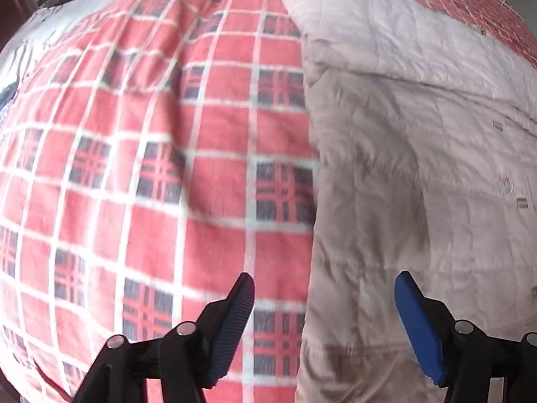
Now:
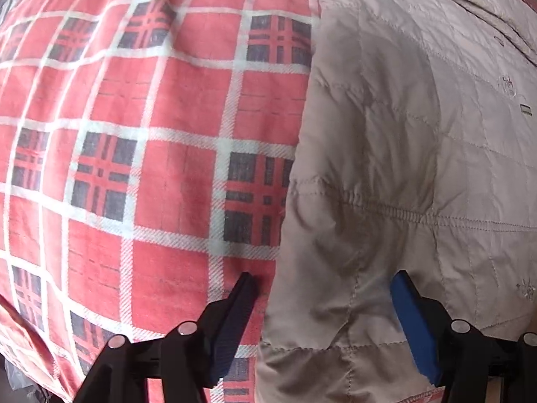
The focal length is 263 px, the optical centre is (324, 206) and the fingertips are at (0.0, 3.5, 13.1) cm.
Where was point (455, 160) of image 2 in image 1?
[443, 293]
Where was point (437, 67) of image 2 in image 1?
[431, 202]
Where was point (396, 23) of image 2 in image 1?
[392, 163]
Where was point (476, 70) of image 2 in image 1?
[470, 184]
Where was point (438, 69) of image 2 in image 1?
[432, 205]
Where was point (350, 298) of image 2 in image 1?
out of view
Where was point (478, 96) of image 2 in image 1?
[470, 218]
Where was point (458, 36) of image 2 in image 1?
[454, 146]
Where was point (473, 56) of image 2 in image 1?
[469, 165]
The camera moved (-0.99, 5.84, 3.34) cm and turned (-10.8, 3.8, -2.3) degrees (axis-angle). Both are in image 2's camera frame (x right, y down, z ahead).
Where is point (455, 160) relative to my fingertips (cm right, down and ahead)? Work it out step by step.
In image 1: (443, 293)
Lens distortion: too large to triangulate
Depth ≈ 14.3 cm
Right of the camera ≈ 7.9 cm
Down from the camera ≈ -2.8 cm
From the fingertips = (right, down, depth) − fingertips = (7.9, -2.8, 14.3) − (0.0, 3.5, 13.1) = (7.9, -6.3, 1.2) cm
Between the fingers? no
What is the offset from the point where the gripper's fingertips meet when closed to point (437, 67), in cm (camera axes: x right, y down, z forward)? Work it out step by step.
In image 1: (431, 202)
Lens distortion: too large to triangulate
Depth ≈ 14.4 cm
Right of the camera ≈ 7.5 cm
Down from the camera ≈ -9.2 cm
From the fingertips = (right, down, depth) − fingertips = (7.5, -9.2, 14.4) − (0.0, 3.5, 13.1) = (7.5, -12.7, 1.3) cm
Between the fingers? no
